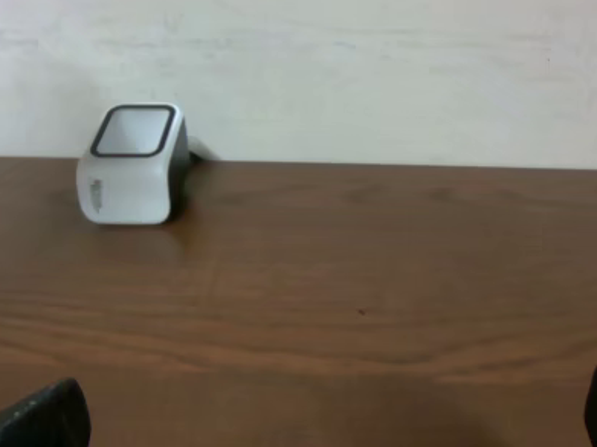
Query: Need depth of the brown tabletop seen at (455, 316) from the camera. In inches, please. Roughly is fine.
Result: About 14 inches.
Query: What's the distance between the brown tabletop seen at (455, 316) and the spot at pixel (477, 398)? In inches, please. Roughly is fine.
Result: About 3 inches.
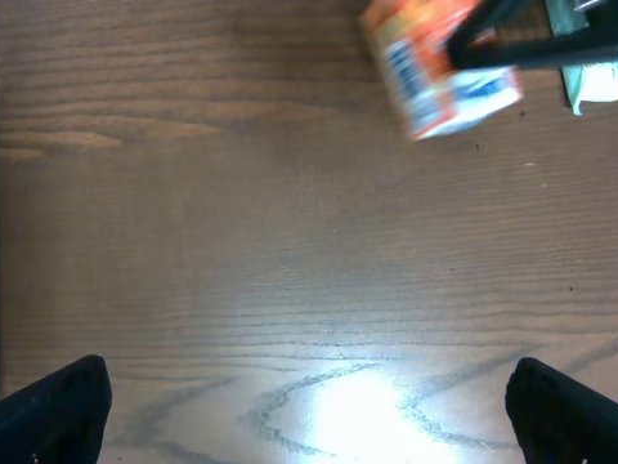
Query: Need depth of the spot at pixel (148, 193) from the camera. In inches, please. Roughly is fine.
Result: About 12 inches.
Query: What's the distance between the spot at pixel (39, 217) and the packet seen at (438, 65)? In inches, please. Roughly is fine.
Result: About 12 inches.
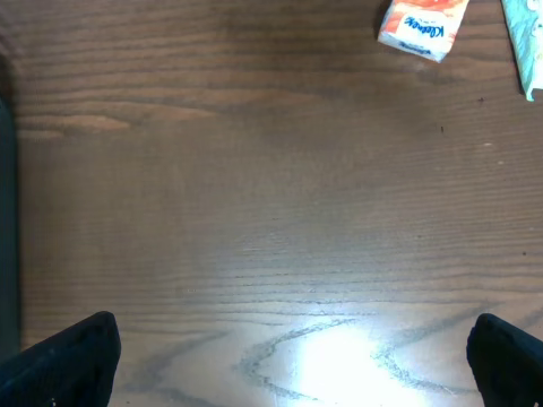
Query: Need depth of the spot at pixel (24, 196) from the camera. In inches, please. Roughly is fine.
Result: About 13 inches.
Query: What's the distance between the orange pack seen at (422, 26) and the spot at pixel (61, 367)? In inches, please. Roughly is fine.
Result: About 11 inches.
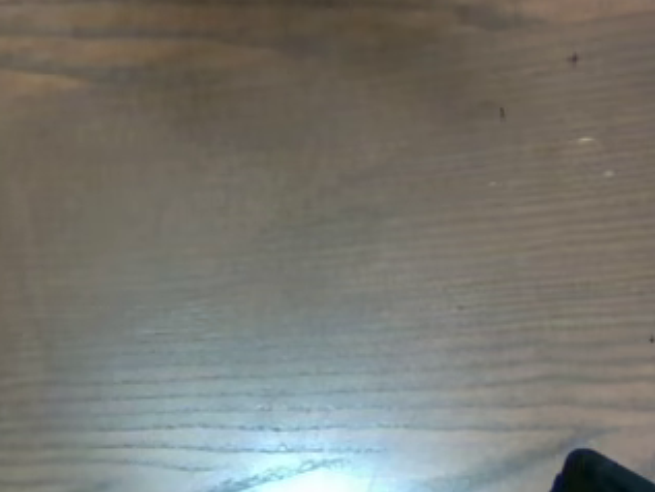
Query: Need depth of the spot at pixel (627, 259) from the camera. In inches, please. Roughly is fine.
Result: About 13 inches.
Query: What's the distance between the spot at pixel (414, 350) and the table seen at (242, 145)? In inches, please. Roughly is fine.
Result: About 5 inches.
